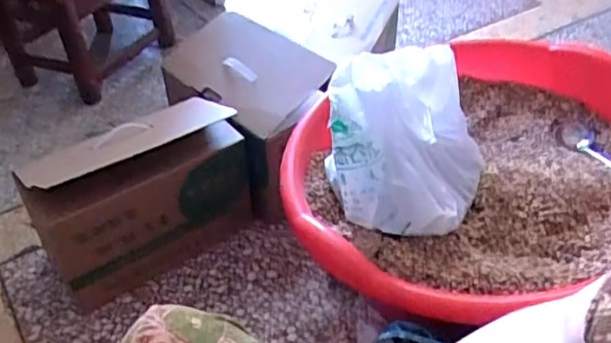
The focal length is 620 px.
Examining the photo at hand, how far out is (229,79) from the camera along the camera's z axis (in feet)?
4.843

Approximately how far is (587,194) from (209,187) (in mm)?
700

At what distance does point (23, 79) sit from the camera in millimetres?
1878

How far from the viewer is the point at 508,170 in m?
0.899

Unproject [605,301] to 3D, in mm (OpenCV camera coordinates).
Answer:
(146, 63, 301)

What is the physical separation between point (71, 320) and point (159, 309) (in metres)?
0.696

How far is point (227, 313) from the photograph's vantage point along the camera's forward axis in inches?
45.85

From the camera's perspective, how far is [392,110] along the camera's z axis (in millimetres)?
824

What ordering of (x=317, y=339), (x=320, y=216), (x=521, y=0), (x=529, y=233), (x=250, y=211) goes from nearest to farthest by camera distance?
(x=529, y=233) < (x=320, y=216) < (x=317, y=339) < (x=250, y=211) < (x=521, y=0)

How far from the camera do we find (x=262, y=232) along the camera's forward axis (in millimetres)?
1336

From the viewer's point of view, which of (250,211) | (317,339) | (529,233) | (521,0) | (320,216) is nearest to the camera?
(529,233)

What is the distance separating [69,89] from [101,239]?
0.909 m

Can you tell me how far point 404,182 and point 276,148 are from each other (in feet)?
1.442

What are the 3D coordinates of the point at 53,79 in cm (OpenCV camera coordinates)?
(-77.6, -28.4, 188.6)

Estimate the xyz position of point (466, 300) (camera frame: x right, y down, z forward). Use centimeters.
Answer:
(19.4, 15.6, 74.4)

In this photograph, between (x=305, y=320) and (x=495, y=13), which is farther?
(x=495, y=13)

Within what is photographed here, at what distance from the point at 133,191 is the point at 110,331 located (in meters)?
0.266

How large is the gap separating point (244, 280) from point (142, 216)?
245 mm

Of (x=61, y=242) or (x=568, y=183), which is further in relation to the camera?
(x=61, y=242)

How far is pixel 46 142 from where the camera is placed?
161.3 centimetres

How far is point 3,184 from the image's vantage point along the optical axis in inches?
58.39

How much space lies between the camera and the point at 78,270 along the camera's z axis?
1.117 metres

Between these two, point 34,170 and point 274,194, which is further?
point 274,194
